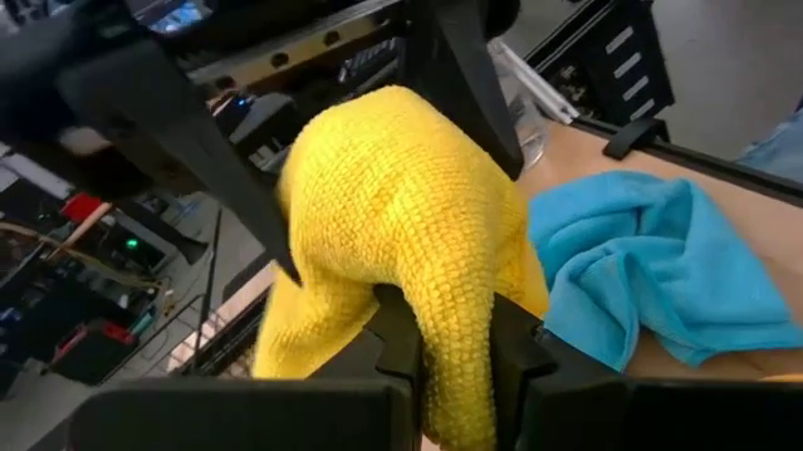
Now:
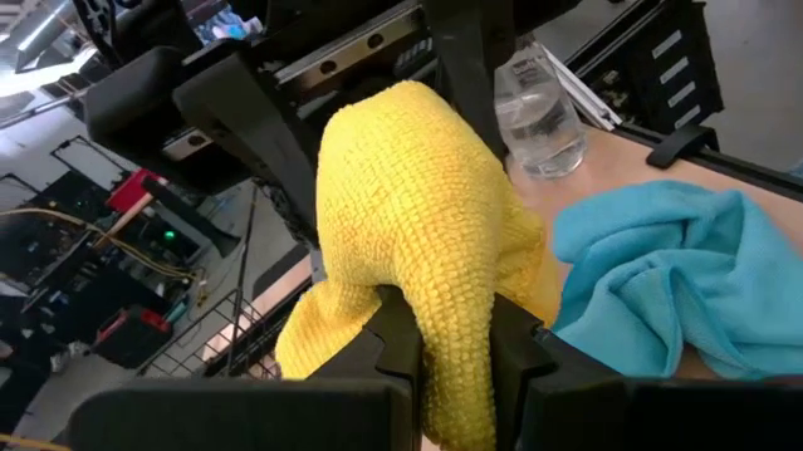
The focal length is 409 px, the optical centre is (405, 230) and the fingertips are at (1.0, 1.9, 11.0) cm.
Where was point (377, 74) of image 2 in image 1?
[323, 77]
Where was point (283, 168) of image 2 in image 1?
[209, 171]
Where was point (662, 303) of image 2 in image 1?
[620, 289]
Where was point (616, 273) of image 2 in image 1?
[575, 261]
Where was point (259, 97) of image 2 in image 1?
[181, 92]
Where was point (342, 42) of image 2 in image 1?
[292, 37]
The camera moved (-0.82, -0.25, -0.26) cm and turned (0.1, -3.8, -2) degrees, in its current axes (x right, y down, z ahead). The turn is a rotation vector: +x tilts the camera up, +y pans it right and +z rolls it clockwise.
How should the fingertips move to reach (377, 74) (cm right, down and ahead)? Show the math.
Same point in image 1: (323, 77)
Lens distortion: small
Without the rotation = (323, 77) rotated by (-0.1, 3.8, 2) degrees = (356, 77)
Disparity in x = 356 - 377 = -21 px
Pixels from centre = 356 - 405 = -49 px
Depth = (focal length * move right - pixels from centre * move ahead) / disparity = (409 * (-0.82) - (-49) * (-0.26)) / (-21) = (-335.38 - 12.74) / (-21) = -348.12 / (-21) = 16.6 cm
Right of the camera = (x - centre x) * depth / focal length = (377 - 405) * 16.6 / 409 = -1.1 cm
Down from the camera = (y - centre y) * depth / focal length = (74 - 230) * 16.6 / 409 = -6.3 cm
Offset = (right, down, depth) - fingertips = (-1.1, -6.3, 16.6) - (1.0, 1.9, 11.0) = (-2.1, -8.2, 5.6) cm
Between the fingers? no
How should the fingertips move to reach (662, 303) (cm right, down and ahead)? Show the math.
Same point in image 1: (620, 289)
Lens distortion: small
Without the rotation = (620, 289) rotated by (-0.1, 3.8, 2) degrees = (654, 300)
Disparity in x = 654 - 662 = -8 px, too small to triangulate
Estimated depth: about 26.1 cm
Right of the camera: about 16.6 cm
Down from the camera: about 4.7 cm
Offset = (right, down, depth) - fingertips = (16.6, 4.7, 26.1) - (1.0, 1.9, 11.0) = (15.6, 2.8, 15.1) cm
Between the fingers? no
